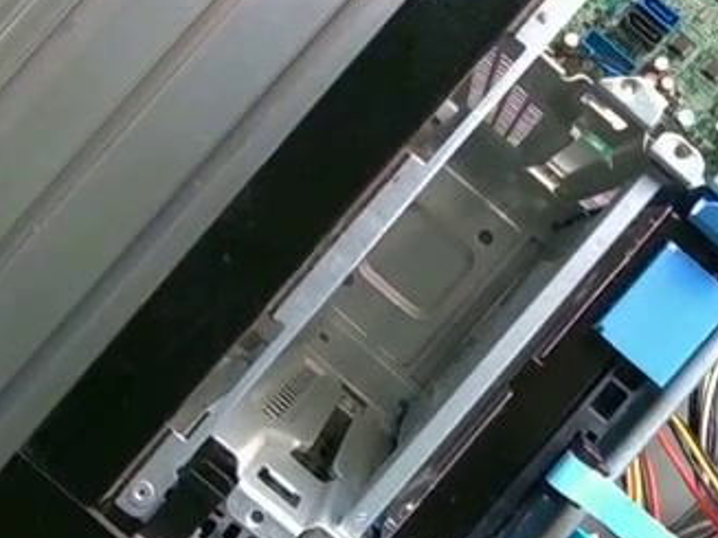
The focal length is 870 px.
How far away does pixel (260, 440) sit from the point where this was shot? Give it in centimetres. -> 21.7 centimetres
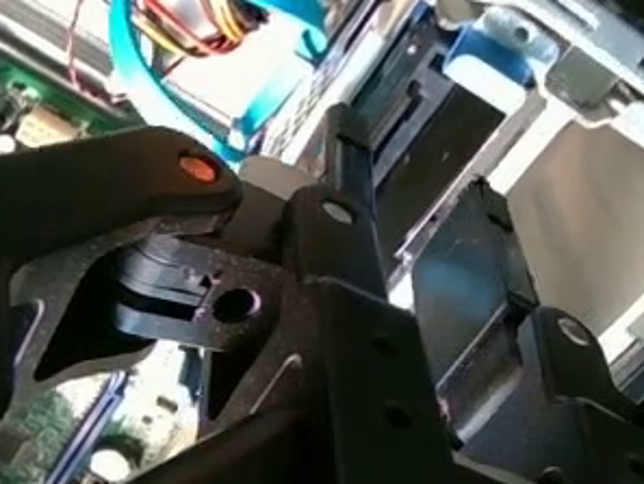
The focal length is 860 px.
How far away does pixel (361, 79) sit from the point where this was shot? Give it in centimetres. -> 18.2 centimetres
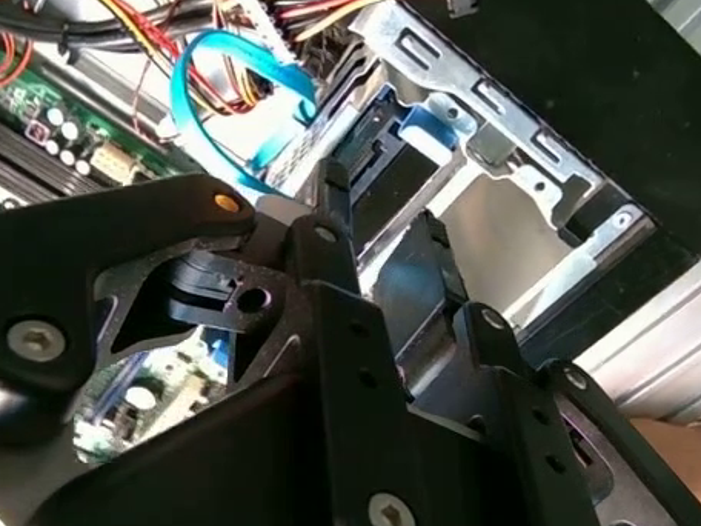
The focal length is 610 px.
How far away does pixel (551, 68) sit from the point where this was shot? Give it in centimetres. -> 15.1 centimetres
